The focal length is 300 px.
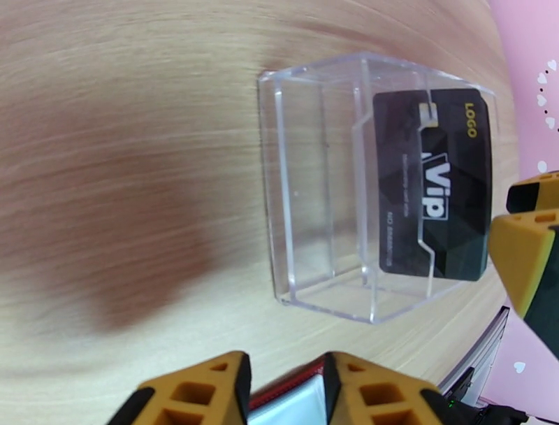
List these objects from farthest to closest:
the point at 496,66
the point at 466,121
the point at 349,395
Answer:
the point at 496,66 > the point at 466,121 > the point at 349,395

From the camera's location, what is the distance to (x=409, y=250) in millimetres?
130

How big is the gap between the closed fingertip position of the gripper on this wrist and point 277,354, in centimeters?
5.6

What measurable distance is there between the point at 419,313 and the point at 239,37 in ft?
0.75

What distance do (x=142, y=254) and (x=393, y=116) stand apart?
122 millimetres

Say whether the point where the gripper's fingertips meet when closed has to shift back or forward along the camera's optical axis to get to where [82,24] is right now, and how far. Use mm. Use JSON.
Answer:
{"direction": "back", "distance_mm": 17}

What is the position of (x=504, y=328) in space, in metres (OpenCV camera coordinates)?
(0.501, 0.246, 0.470)

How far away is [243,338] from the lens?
5.12 inches

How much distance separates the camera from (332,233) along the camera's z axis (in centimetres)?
15.0

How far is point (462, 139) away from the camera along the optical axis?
107mm

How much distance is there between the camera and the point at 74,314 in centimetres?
8.8

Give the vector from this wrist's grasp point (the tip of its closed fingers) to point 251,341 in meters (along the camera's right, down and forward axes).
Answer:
(-0.017, 0.011, 0.042)

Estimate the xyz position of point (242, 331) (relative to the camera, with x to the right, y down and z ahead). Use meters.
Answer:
(-0.018, 0.052, 0.130)

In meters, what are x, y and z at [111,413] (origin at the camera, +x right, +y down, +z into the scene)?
(-0.082, 0.094, 0.097)

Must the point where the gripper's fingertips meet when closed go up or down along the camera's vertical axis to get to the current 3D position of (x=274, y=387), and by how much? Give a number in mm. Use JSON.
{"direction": "down", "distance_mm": 46}

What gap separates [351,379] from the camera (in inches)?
2.77

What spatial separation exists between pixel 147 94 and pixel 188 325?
9.5 centimetres

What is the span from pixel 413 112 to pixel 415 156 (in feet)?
0.07

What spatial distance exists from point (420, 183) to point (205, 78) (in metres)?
0.10

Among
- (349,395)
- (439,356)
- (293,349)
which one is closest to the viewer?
(349,395)

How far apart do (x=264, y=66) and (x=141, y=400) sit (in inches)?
5.17

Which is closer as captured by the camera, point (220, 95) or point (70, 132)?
point (70, 132)

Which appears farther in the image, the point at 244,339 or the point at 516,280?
the point at 244,339

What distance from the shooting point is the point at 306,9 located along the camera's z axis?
0.406 ft

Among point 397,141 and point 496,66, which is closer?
point 397,141

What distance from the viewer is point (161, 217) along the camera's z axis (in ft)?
0.34

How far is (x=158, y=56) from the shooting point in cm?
9.3
